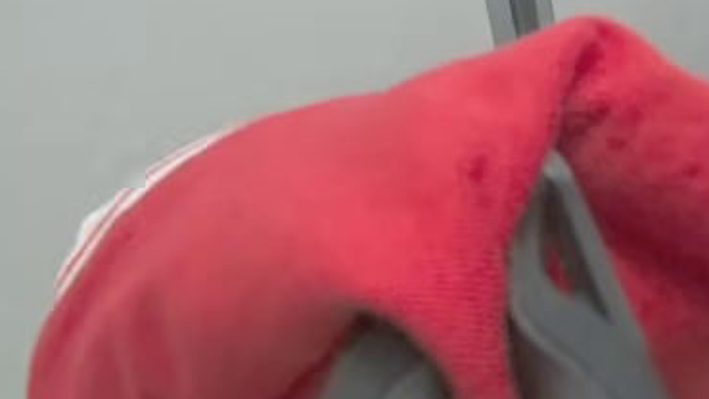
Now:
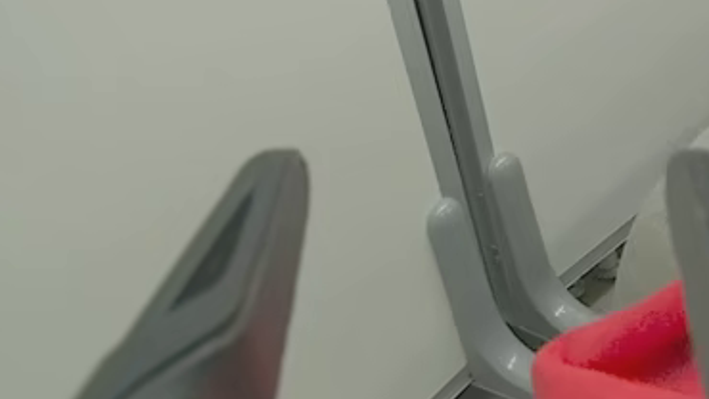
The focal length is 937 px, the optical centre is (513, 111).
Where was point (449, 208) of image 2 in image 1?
hidden
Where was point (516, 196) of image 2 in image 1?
hidden
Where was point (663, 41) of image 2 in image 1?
out of view
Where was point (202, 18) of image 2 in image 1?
out of view
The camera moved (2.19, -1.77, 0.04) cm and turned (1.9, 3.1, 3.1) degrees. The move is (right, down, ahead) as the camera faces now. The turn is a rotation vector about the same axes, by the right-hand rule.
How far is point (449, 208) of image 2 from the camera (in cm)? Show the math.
Same point in image 1: hidden, so can't triangulate
Depth by eye ≈ 79.7 cm
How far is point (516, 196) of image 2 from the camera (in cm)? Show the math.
Same point in image 1: hidden, so can't triangulate
Depth by eye ≈ 86.0 cm
